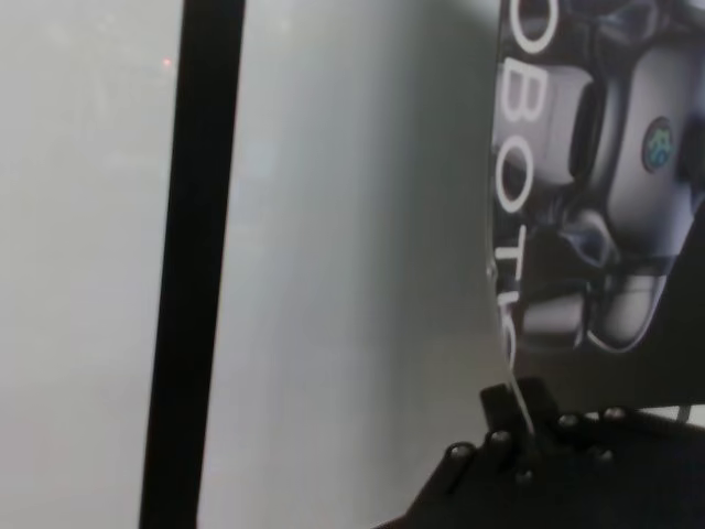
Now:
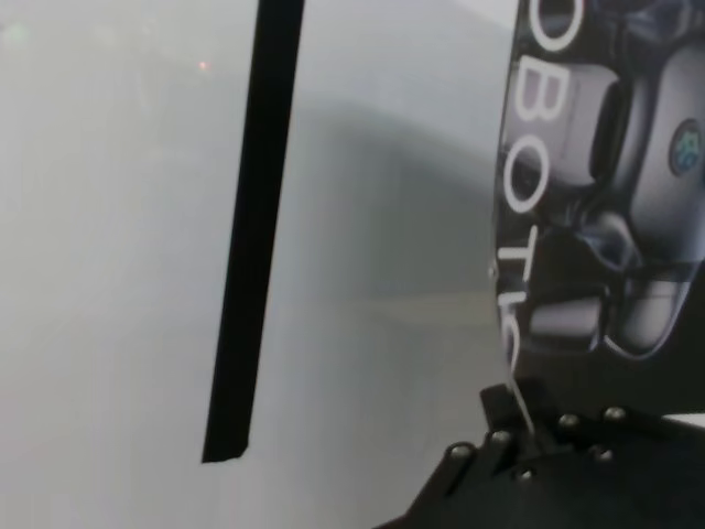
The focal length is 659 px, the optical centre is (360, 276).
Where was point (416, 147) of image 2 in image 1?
[394, 153]
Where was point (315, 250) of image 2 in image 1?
[273, 284]
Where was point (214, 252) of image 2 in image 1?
[139, 295]
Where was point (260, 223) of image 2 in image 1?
[199, 254]
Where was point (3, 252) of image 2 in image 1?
out of view
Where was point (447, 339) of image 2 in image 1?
[438, 379]
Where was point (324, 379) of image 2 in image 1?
[290, 439]
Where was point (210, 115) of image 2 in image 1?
[125, 120]
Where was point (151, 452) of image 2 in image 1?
out of view
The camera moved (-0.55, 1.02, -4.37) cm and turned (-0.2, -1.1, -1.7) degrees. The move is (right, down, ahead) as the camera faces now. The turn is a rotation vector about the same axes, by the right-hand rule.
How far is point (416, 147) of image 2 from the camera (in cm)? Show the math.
In image 1: (394, 153)
Lens distortion: small
With the camera's turn undone = (394, 153) rotated by (0.2, 1.1, 1.7) degrees = (410, 152)
Shift in x = 410 - 416 = -6 px, too small to triangulate
Estimated depth ≈ 25.0 cm
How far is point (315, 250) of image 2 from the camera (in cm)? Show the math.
In image 1: (273, 284)
Lens distortion: small
With the camera's turn undone = (273, 284) rotated by (0.2, 1.1, 1.7) degrees = (286, 279)
Shift in x = 286 - 315 = -29 px
Pixels from centre = 286 - 360 = -74 px
Depth = (focal length * move right - pixels from centre * move ahead) / shift = (659 * (-0.55) - (-74) * (-4.37)) / (-29) = (-362.45 - 323.38) / (-29) = -685.83 / (-29) = 23.6 cm
